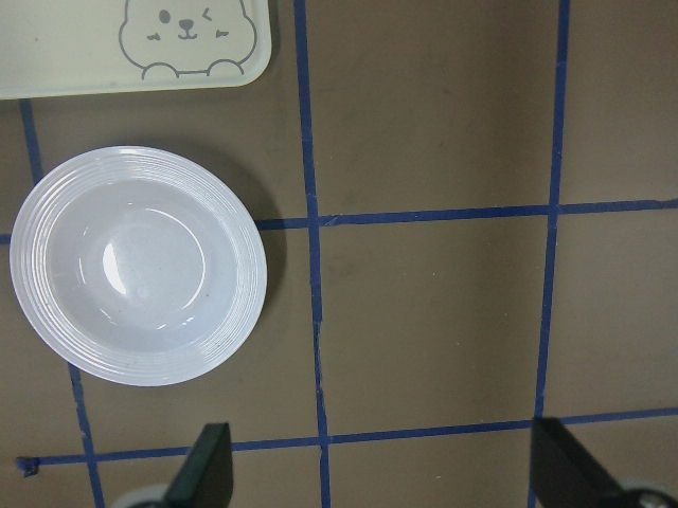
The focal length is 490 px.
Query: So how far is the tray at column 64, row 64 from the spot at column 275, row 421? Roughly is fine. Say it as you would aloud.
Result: thirty-nine centimetres
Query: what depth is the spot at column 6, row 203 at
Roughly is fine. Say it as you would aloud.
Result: forty-five centimetres
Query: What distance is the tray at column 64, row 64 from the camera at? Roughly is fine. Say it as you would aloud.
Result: forty-two centimetres
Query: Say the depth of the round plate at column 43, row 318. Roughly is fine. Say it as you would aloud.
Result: forty-five centimetres
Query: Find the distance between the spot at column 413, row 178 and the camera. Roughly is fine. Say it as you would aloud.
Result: forty-seven centimetres
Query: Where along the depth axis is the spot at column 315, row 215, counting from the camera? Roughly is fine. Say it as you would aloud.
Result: forty-seven centimetres
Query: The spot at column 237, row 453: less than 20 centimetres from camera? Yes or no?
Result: no
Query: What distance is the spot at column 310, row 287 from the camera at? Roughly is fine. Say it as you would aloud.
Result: forty-nine centimetres
